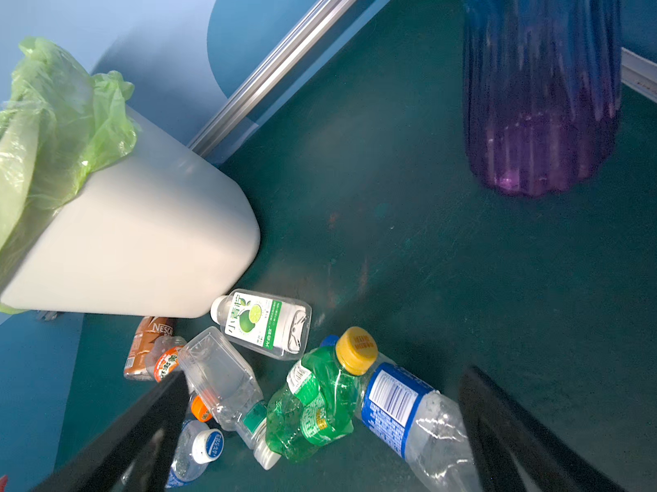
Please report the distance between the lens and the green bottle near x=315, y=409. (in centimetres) Estimated at 24.6 cm.
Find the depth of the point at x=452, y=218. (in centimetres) It's about 29.4 cm away.
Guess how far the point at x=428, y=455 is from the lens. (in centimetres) The point at x=428, y=455 sits about 20.5 cm away.
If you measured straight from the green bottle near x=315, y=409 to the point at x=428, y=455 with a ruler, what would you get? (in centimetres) Best guess: 9.0 cm.
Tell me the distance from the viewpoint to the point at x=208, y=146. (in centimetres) Approximately 50.1 cm.
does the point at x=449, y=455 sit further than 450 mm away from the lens No.
